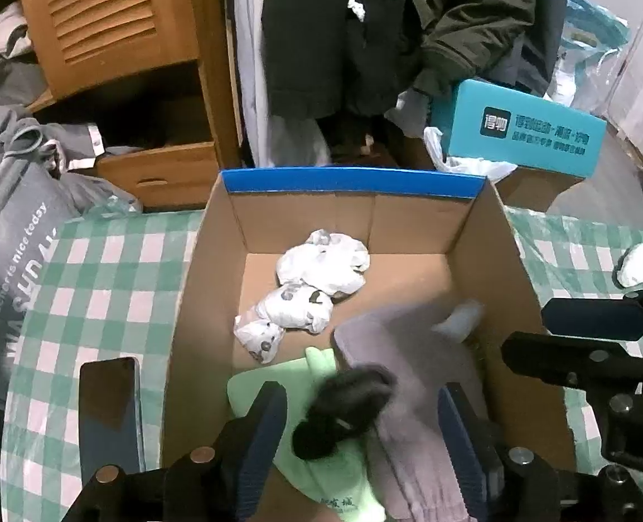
the spot at pixel (292,108) distance from lens ... 51.2 centimeters
depth of the spot at pixel (382,86) ... 51.1 centimeters
the spot at pixel (480,252) camera distance ... 27.0 centimeters
the spot at pixel (114,360) camera range ... 28.7 centimeters
the spot at pixel (277,424) camera distance ... 10.3 centimeters
the spot at pixel (279,203) depth estimate ... 29.5 centimeters
distance from the spot at pixel (279,203) to the spot at pixel (382,86) ... 35.0 centimeters
the spot at pixel (126,287) distance from lens ... 33.6 centimeters
